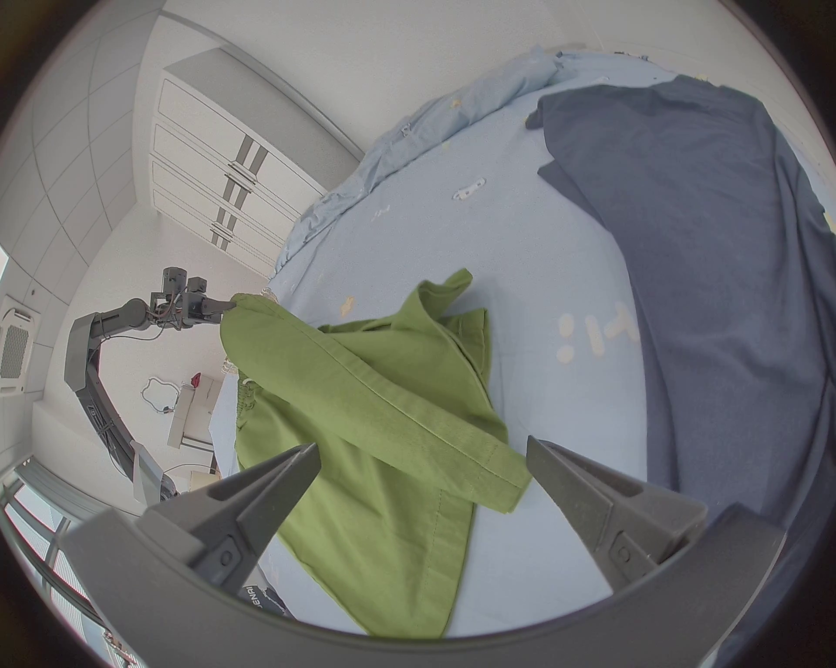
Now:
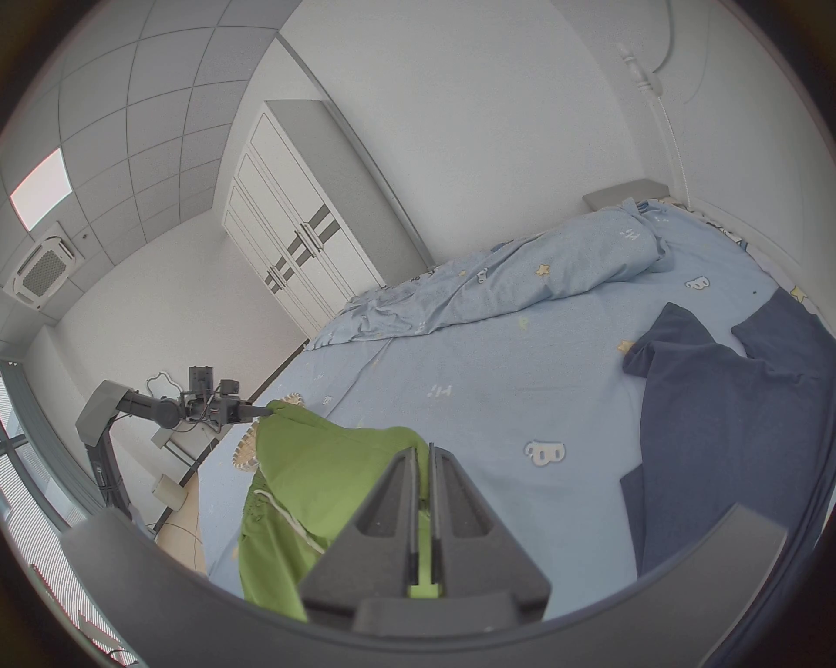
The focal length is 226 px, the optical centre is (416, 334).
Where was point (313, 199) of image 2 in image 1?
[234, 135]
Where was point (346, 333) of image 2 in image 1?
[299, 239]
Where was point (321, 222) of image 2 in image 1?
[247, 154]
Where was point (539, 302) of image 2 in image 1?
[459, 130]
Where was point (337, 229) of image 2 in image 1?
[265, 154]
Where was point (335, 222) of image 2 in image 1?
[261, 148]
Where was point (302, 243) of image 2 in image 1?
[235, 183]
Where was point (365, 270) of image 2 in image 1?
[305, 185]
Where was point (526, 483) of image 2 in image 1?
[457, 212]
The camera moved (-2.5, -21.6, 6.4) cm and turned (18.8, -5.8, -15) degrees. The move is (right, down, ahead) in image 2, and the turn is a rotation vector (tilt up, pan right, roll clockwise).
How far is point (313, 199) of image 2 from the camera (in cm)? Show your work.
In image 1: (234, 135)
Lens distortion: too large to triangulate
Estimated depth ≈ 119.2 cm
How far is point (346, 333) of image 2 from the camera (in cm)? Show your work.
In image 1: (299, 239)
Lens distortion: too large to triangulate
Estimated depth ≈ 99.2 cm
